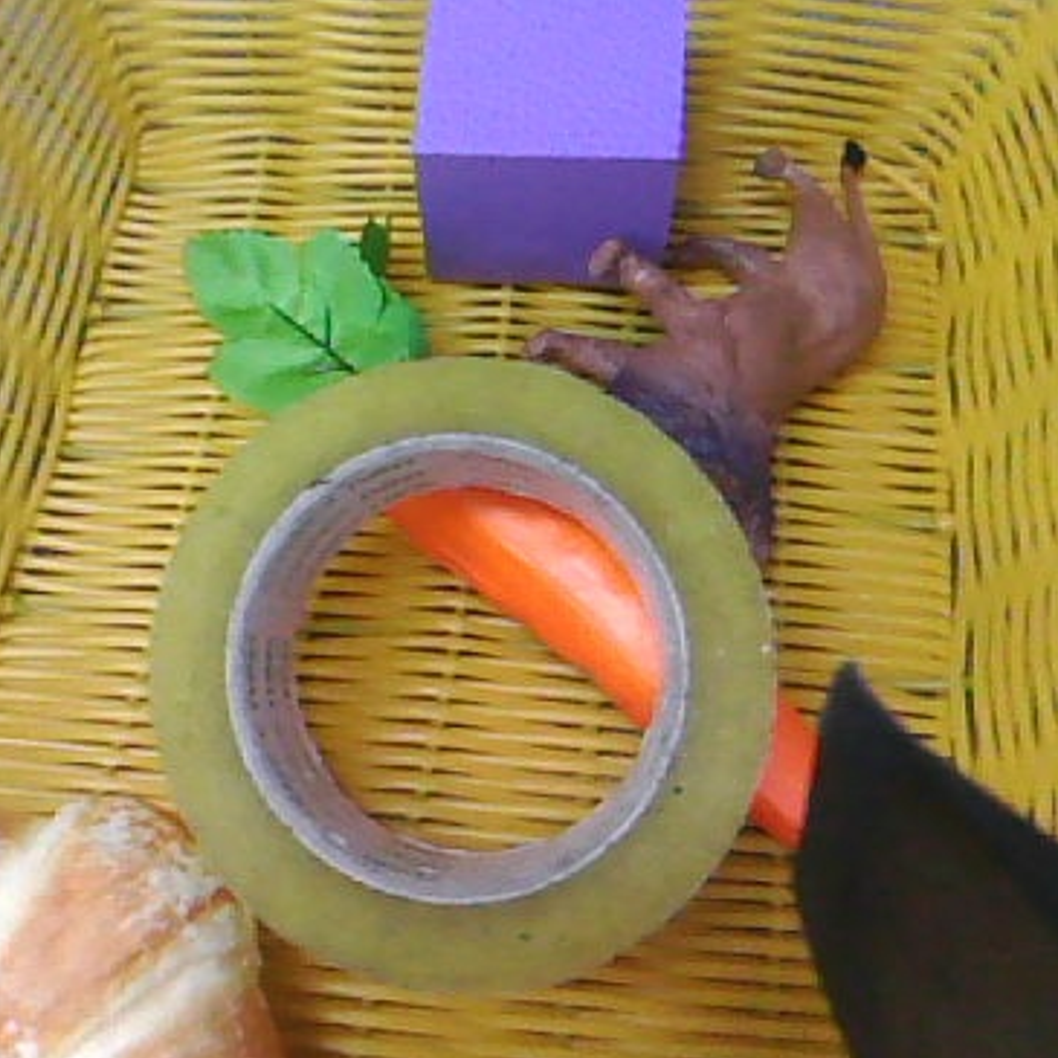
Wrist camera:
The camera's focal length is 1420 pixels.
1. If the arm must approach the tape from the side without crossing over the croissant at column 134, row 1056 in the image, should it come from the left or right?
right
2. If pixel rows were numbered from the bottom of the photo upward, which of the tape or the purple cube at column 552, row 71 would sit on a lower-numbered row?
the tape
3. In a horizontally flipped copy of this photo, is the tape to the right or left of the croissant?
left
